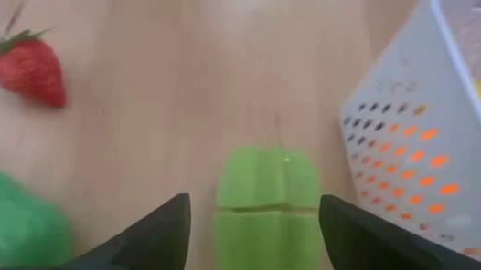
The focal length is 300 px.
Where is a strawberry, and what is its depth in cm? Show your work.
Pixel: (19, 58)
Endpoints: (5, 88), (27, 30)
Size in pixels = sqrt((27 - 5)^2 + (88 - 30)^2) = 62 px
Real size ≈ 3.0 cm
Distance = focal length * real size / size in pixels = 300 * 3.0 / 62 = 14.5 cm
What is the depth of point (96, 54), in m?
0.179
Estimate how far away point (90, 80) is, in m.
0.172
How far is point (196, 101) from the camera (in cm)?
18.0
